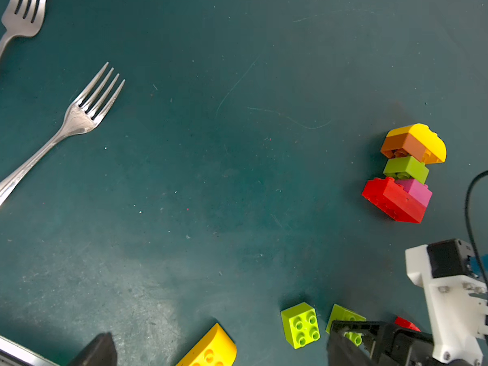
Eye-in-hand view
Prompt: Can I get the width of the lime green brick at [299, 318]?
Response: 3.5 cm

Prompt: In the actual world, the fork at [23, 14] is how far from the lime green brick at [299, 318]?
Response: 36.3 cm

